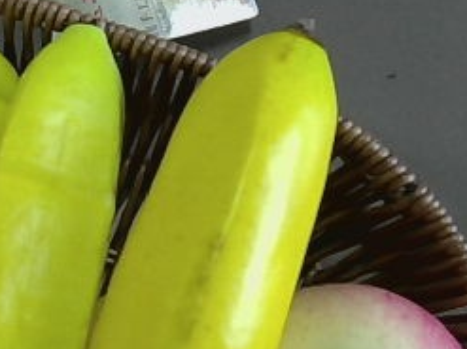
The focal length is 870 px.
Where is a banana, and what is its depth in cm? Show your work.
Location: (182, 348)
Edge pixels: (109, 290), (283, 324)
Apparent size = √((283 − 109)² + (324 − 290)²) = 177 px
Real size ≈ 4.0 cm
Depth = focal length × real size / apparent size = 870 × 4.0 / 177 = 19.7 cm
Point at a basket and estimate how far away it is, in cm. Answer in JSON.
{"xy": [384, 231], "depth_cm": 26.1}
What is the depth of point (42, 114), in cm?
21.8
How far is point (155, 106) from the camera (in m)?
0.261
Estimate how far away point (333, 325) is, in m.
0.215
